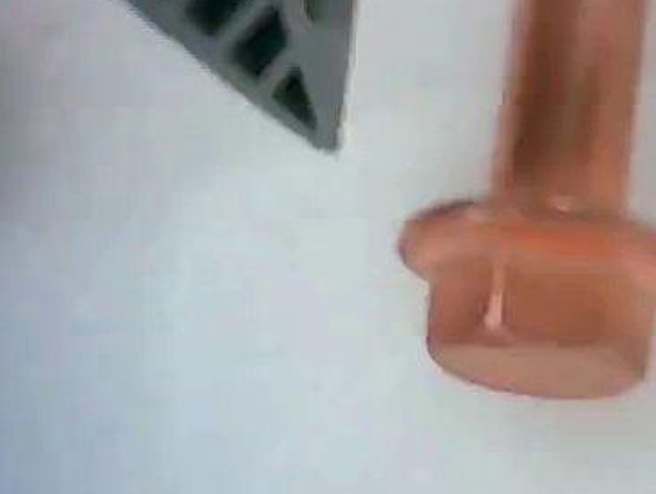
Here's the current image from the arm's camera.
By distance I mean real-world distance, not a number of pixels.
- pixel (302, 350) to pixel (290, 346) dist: 0.002 m
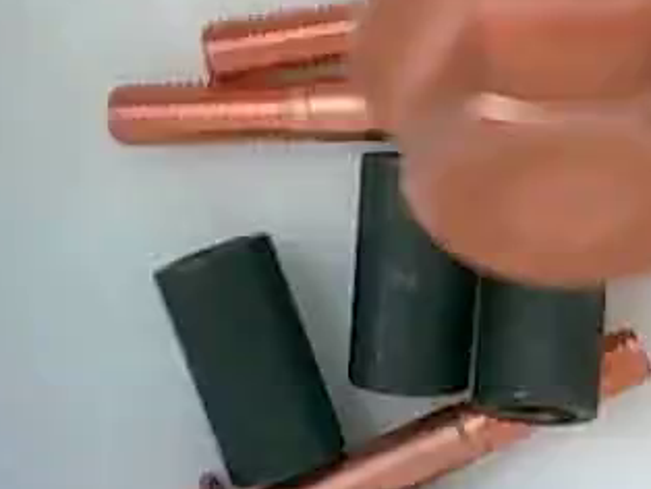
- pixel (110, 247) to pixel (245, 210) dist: 0.043 m
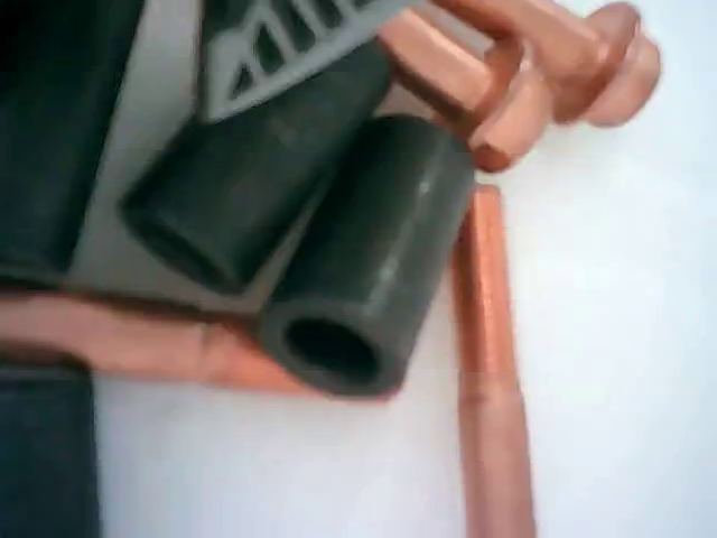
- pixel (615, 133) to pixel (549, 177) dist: 0.020 m
